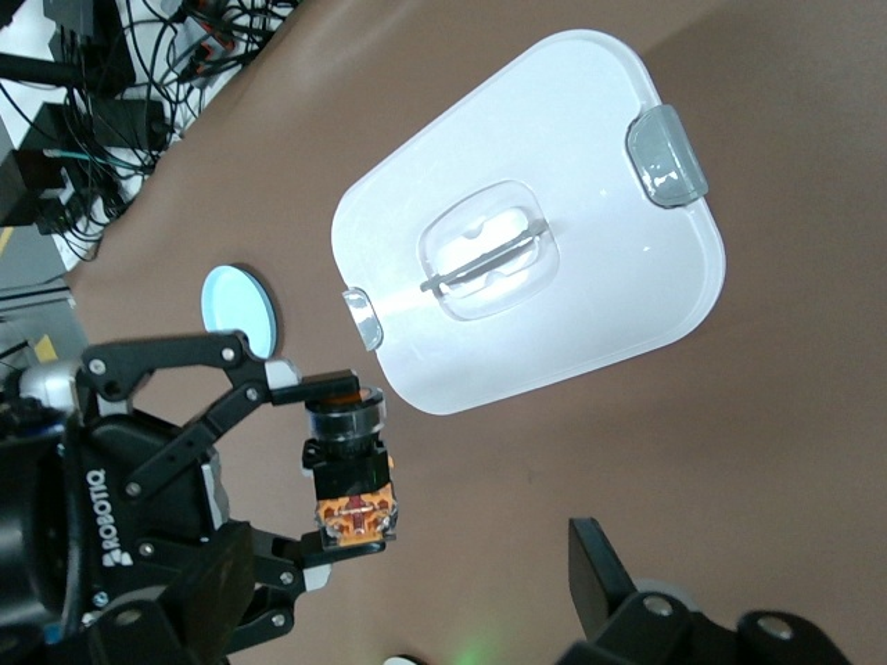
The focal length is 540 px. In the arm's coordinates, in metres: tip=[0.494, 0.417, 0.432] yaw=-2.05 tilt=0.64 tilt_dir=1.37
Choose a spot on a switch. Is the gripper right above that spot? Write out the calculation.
Switch: pixel (349, 473)
Going straight down, the gripper lands at: (655, 326)
Offset right in the picture ≈ -0.066 m
Offset up in the picture ≈ -0.021 m
Picture right, in the arm's axes = (cos(yaw), sin(yaw)) = (cos(-2.05), sin(-2.05)) = (-0.461, -0.887)
Picture up, in the arm's axes = (-sin(yaw), cos(yaw)) = (0.887, -0.461)
Move = offset right × picture right + offset up × picture up = -0.066 × (-0.461, -0.887) + (-0.021) × (0.887, -0.461) = (0.012, 0.068) m
New position = tip + move = (0.494, 0.417) + (0.012, 0.068) = (0.506, 0.485) m
Distance to move = √(0.012² + 0.068²) = 0.069 m
Lined up (within 0.02 m)? 0.069 ≥ 0.02, so no
